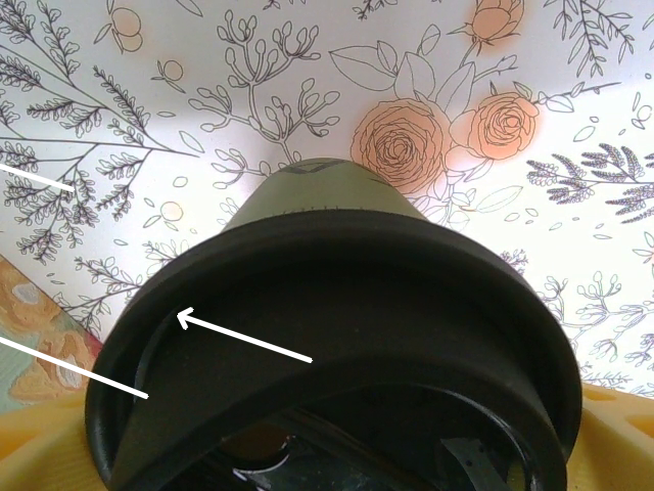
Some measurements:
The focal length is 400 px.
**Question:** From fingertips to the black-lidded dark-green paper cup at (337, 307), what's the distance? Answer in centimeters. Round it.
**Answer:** Approx. 4 cm

